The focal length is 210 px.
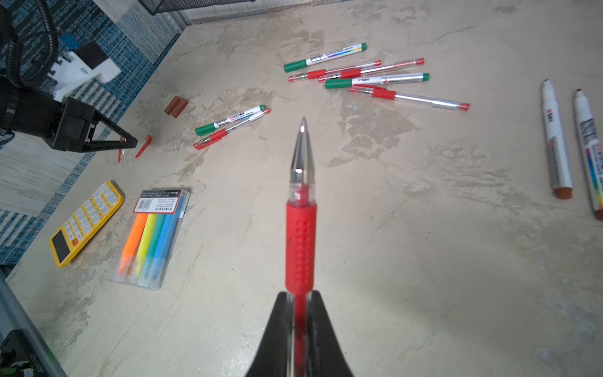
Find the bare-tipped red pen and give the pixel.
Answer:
(301, 209)

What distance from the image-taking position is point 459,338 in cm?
17.9

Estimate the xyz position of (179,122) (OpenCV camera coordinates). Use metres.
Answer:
(-0.246, -0.123, 0.440)

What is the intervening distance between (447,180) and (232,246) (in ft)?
0.876

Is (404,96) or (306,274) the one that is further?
(404,96)

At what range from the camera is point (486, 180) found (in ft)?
0.716

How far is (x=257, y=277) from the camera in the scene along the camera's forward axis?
255 millimetres

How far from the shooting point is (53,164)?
497mm

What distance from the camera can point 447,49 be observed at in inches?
11.69

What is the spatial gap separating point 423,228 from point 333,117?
182mm

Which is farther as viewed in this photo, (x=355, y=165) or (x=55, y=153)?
(x=55, y=153)

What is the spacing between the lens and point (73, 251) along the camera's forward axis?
0.363 m

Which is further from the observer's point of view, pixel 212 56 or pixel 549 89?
pixel 212 56

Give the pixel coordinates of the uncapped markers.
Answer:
(556, 137)

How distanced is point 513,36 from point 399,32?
0.465ft

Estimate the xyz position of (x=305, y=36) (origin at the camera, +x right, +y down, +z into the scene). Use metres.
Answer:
(0.015, -0.273, 0.416)

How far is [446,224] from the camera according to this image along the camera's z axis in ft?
0.703

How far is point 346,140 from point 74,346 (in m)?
0.472

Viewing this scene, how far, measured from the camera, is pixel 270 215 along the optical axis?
283mm
